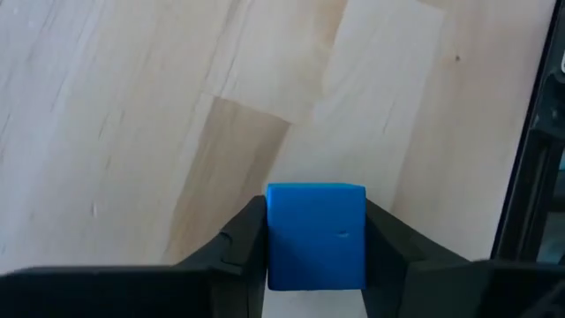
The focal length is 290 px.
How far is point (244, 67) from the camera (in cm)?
10.2
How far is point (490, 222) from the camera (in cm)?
11.3
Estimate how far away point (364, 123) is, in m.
0.107
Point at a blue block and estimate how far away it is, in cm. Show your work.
Pixel: (314, 210)
Edge pixels: (316, 184), (316, 289)
Apparent size = 289 − 184 = 105 px
True size ≈ 3.1 cm
Distance = focal length × true size ÷ apparent size = 290 × 3.1 ÷ 105 = 8.6 cm
